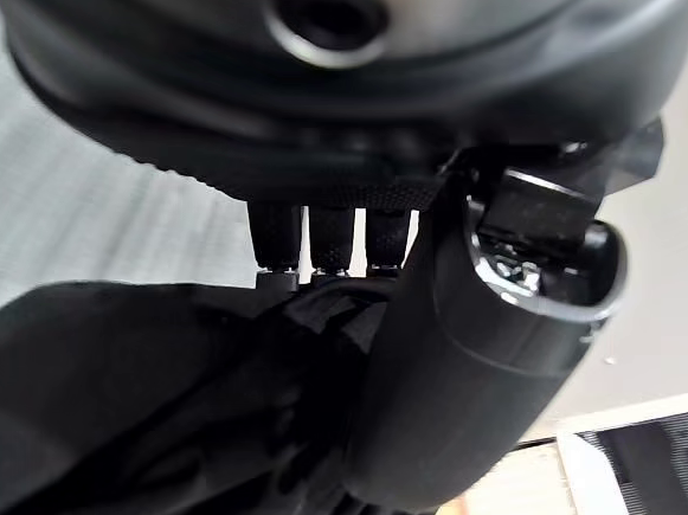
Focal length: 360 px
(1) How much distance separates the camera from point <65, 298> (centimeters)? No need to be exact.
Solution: 12
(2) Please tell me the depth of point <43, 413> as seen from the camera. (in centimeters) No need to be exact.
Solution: 10
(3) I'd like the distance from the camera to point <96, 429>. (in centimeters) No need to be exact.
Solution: 10
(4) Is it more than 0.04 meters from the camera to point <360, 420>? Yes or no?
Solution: Yes.
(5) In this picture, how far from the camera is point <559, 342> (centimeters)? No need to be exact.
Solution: 6
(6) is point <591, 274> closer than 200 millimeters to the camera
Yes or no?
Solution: Yes.
